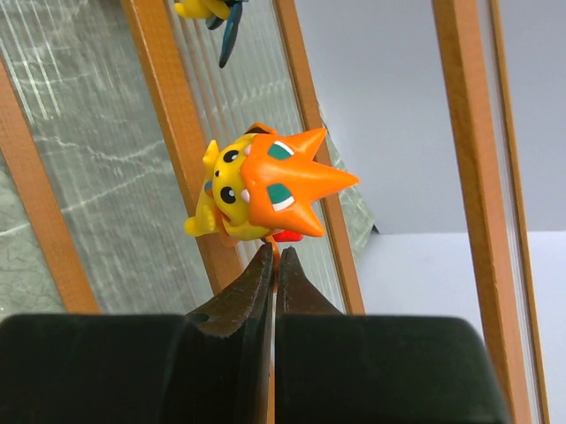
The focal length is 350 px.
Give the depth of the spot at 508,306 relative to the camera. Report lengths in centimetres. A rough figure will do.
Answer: about 15 centimetres
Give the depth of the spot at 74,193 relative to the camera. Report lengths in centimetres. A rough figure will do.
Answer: about 29 centimetres
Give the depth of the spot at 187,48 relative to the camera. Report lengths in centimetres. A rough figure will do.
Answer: about 20 centimetres
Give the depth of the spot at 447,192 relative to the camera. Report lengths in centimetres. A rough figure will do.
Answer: about 58 centimetres
